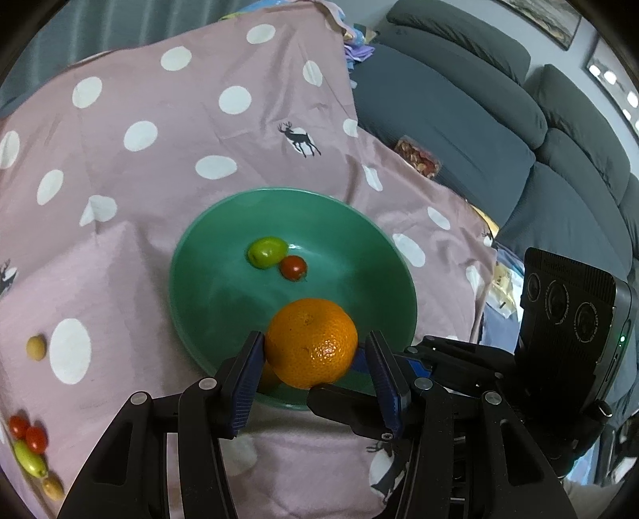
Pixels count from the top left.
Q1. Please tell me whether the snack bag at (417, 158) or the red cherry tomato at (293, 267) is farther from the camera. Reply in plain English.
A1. Between the snack bag at (417, 158) and the red cherry tomato at (293, 267), the object deeper in the scene is the snack bag.

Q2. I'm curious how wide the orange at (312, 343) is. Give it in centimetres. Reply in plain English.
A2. To fit around the orange at (312, 343), the fingers should spread 4.4 centimetres.

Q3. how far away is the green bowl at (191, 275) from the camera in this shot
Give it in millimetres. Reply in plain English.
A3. The depth of the green bowl at (191, 275) is 193 millimetres.

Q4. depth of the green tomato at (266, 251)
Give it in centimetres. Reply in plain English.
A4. The camera sees the green tomato at (266, 251) at a depth of 25.4 centimetres.

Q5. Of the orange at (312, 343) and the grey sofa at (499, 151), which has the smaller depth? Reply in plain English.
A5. Between the grey sofa at (499, 151) and the orange at (312, 343), the nearer to the camera turns out to be the orange.

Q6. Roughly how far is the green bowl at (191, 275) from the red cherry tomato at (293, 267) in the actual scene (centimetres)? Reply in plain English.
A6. The distance of the green bowl at (191, 275) from the red cherry tomato at (293, 267) is about 10.7 centimetres.

